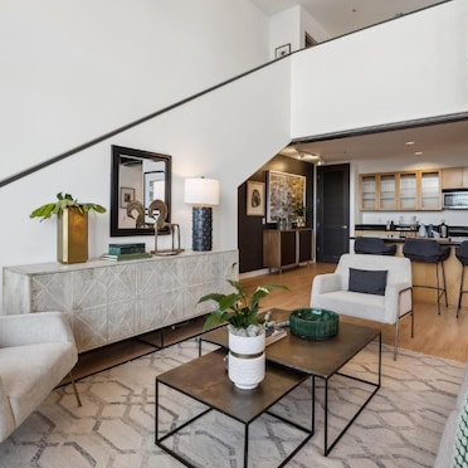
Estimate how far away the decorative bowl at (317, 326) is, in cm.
232.0
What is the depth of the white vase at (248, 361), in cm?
171.7
